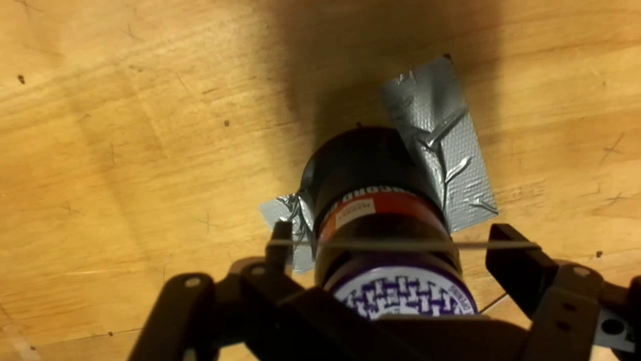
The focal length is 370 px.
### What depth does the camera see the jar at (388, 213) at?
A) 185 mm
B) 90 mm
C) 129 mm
A) 185 mm

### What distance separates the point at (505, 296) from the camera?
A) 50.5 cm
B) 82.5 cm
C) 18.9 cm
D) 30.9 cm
D) 30.9 cm

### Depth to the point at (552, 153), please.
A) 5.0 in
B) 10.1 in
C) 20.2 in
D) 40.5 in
B) 10.1 in

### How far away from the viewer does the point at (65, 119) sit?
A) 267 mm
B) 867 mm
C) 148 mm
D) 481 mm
A) 267 mm

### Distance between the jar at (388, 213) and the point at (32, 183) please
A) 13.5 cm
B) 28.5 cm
B) 28.5 cm

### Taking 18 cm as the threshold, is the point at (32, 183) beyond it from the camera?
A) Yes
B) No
A) Yes

